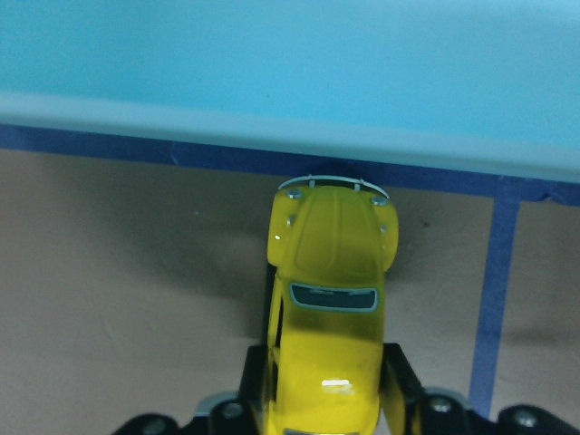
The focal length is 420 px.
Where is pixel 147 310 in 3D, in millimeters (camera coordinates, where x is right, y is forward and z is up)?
(-60, 175, -39)

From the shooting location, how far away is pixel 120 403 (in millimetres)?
177

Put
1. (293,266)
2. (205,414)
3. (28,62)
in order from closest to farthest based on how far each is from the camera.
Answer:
(205,414) → (293,266) → (28,62)

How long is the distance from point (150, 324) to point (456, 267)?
129 millimetres

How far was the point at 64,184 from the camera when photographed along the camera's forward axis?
0.563 ft

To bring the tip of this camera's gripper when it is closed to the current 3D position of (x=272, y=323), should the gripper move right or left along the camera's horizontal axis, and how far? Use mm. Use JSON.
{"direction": "left", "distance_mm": 18}

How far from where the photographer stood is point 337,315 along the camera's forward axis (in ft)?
0.42

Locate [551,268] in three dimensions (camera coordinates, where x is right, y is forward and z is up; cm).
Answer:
(10.8, 17.4, -2.1)

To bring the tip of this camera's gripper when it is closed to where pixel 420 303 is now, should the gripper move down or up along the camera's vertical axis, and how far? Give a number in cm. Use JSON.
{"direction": "up", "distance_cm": 2.2}

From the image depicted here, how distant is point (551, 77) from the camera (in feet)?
0.55

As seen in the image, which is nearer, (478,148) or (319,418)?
(319,418)

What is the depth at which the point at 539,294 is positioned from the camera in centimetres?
17.5

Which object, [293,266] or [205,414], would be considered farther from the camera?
[293,266]

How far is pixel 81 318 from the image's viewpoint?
0.17m

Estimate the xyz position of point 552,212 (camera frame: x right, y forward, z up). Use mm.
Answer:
(107, 173, 2)

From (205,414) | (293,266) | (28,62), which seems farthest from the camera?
(28,62)

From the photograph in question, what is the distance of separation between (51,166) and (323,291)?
123mm

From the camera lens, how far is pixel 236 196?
0.17 m

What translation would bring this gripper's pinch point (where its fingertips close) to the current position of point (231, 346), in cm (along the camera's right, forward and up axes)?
(-3.7, 1.6, 0.4)

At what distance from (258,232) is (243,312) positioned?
34 mm

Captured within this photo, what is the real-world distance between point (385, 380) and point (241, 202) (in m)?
0.09

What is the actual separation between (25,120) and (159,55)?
6.0 cm

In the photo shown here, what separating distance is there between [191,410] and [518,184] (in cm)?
16.4

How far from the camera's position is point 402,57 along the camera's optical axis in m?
0.17

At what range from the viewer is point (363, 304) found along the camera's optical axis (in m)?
0.13

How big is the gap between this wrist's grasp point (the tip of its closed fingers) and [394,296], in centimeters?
4.2

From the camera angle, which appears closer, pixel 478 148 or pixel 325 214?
pixel 325 214
